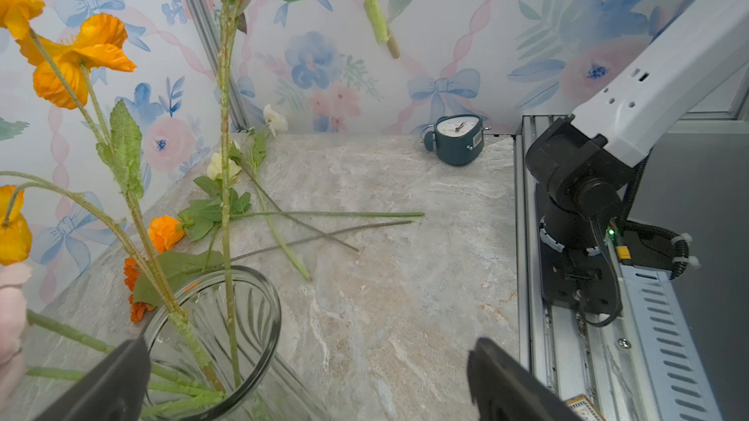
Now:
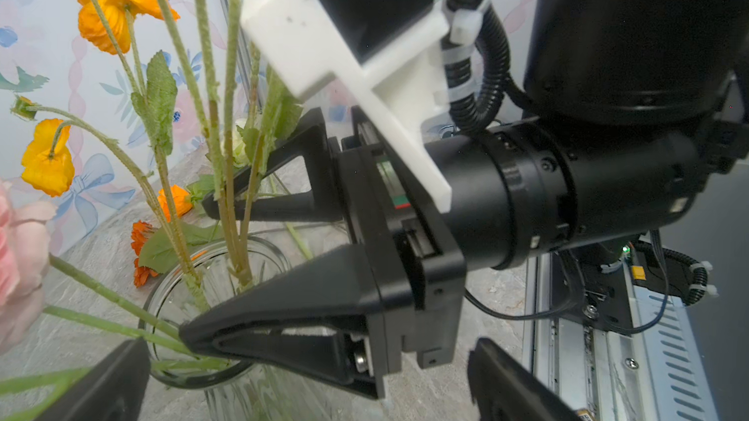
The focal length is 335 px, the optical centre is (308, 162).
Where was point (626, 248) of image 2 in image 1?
[609, 230]
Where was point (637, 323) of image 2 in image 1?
[626, 302]
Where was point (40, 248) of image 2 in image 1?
[17, 313]
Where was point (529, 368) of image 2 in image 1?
[527, 361]
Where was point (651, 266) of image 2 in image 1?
[635, 244]
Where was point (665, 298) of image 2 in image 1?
[650, 274]
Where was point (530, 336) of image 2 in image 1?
[526, 327]
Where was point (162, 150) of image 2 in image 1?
[134, 194]
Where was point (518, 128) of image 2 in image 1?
moved
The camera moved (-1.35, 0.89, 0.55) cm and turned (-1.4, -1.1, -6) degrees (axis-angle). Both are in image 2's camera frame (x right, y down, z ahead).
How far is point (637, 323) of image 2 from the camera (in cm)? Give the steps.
In image 1: (626, 302)
Lens distortion: small, but non-square pixels can throw off triangulation
Depth ≈ 35.3 cm
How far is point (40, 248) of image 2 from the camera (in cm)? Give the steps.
In image 1: (17, 313)
Lens distortion: small, but non-square pixels can throw off triangulation
Depth ≈ 13.3 cm
